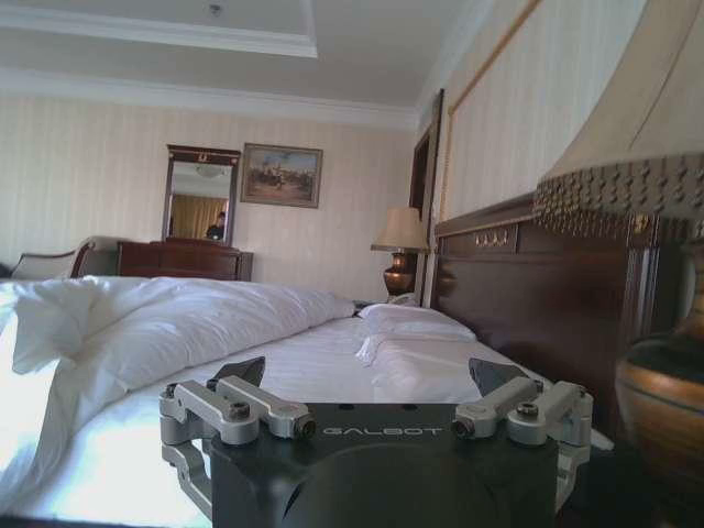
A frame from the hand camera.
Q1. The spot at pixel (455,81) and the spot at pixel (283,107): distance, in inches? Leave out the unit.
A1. 82.6

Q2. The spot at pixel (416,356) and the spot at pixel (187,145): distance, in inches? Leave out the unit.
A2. 157.4

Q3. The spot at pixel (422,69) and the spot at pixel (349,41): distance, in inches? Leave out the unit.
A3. 27.8

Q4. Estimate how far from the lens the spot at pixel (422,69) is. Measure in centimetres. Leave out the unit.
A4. 349.0

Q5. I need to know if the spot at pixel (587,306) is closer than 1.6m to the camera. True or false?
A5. true

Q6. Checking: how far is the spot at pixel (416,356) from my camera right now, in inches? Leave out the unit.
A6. 45.8

